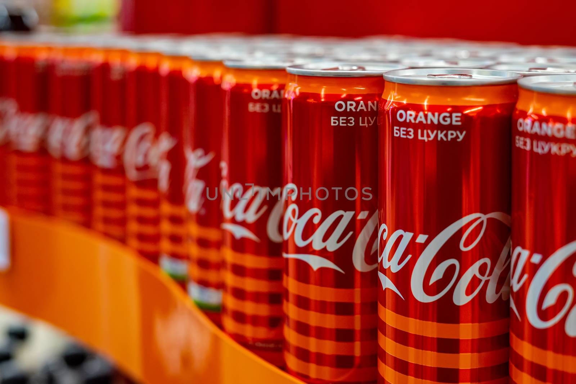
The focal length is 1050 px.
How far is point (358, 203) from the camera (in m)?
0.445
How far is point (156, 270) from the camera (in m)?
0.639
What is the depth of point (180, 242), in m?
0.625
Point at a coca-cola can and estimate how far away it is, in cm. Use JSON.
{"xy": [254, 206], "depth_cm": 50.2}
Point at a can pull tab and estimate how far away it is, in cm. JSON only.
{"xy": [451, 76], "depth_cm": 44.0}
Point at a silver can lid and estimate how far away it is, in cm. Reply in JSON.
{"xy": [450, 77], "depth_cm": 42.3}
